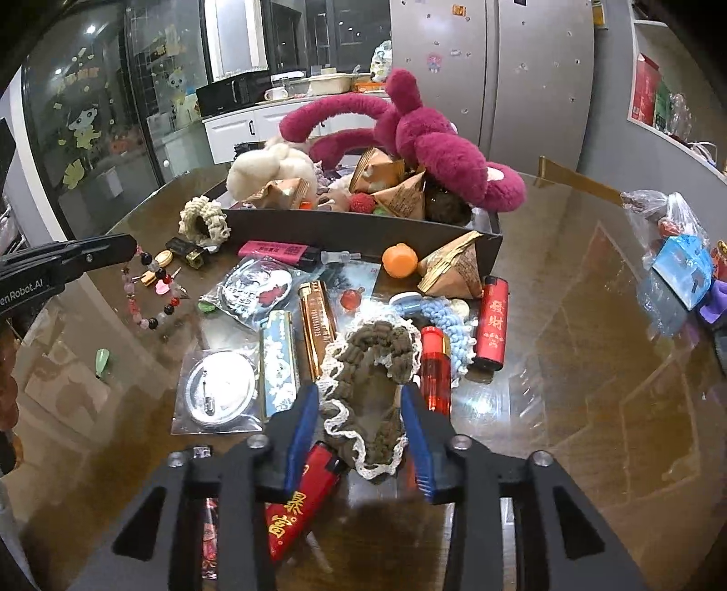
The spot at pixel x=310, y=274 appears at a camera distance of 22.3 cm.
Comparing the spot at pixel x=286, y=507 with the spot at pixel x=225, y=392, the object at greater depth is the spot at pixel x=225, y=392.
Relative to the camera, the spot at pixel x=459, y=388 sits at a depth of 15.3 cm.
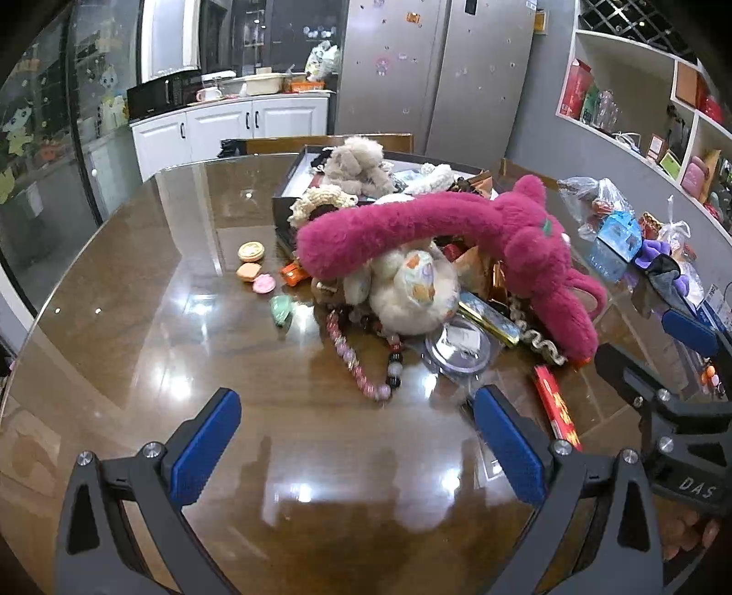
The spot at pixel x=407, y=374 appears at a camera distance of 18.5 cm.
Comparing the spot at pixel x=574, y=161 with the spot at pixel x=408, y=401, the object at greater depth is the spot at pixel x=574, y=161.
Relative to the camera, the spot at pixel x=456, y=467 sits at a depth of 14.2 cm.
